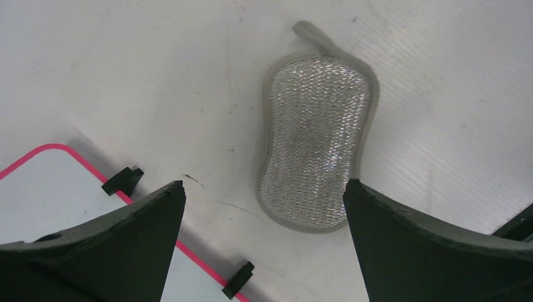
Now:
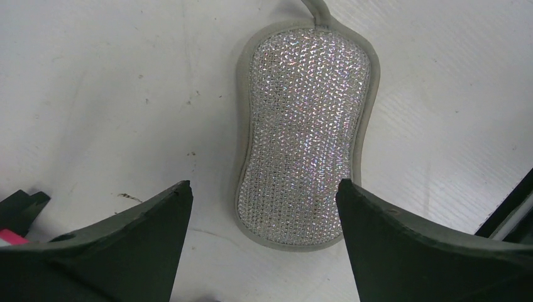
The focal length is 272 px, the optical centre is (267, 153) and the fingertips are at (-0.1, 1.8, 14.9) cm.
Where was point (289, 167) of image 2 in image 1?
[300, 167]
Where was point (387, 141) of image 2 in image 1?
[387, 151]
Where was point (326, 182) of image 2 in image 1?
[330, 180]
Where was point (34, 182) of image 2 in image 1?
[135, 162]
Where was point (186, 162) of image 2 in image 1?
[227, 155]
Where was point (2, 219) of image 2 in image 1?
[117, 184]
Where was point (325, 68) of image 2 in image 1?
[331, 88]
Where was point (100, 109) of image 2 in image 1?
[173, 115]
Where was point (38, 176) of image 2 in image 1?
[137, 158]
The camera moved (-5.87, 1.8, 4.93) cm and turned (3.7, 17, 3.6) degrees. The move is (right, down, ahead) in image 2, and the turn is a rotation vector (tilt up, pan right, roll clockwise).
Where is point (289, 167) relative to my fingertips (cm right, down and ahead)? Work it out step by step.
In image 1: (300, 167)
Lens distortion: small
With the camera's turn undone = (300, 167) rotated by (-3.7, -17, -3.6) degrees = (220, 185)
Parallax in x = 220 - 289 = -69 px
Pixels from centre = 220 - 267 = -47 px
Depth = (focal length * move right - pixels from centre * move ahead) / parallax = (272 * (-5.87) - (-47) * 4.93) / (-69) = (-1596.64 - (-231.71)) / (-69) = -1364.93 / (-69) = 19.8 cm
Right of the camera = (x - centre x) * depth / focal length = (289 - 267) * 19.8 / 272 = 1.6 cm
Down from the camera = (y - centre y) * depth / focal length = (167 - 153) * 19.8 / 272 = 1.0 cm
From the fingertips = (right, down, depth) - fingertips = (1.6, 1.0, 19.8) - (-0.1, 1.8, 14.9) = (1.7, -0.8, 4.9) cm
Would the fingertips close on that exact spot? no
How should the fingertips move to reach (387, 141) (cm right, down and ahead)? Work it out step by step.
In image 1: (387, 151)
Lens distortion: small
With the camera's turn undone = (387, 151) rotated by (-3.7, -17, -3.6) degrees = (300, 164)
Parallax in x = 300 - 387 = -87 px
Pixels from centre = 300 - 267 = 33 px
Depth = (focal length * move right - pixels from centre * move ahead) / parallax = (272 * (-5.87) - 33 * 4.93) / (-87) = (-1596.64 - 162.69) / (-87) = -1759.33 / (-87) = 20.2 cm
Right of the camera = (x - centre x) * depth / focal length = (387 - 267) * 20.2 / 272 = 8.9 cm
Down from the camera = (y - centre y) * depth / focal length = (141 - 153) * 20.2 / 272 = -0.9 cm
From the fingertips = (right, down, depth) - fingertips = (8.9, -0.9, 20.2) - (-0.1, 1.8, 14.9) = (9.0, -2.7, 5.3) cm
Would the fingertips close on that exact spot? no
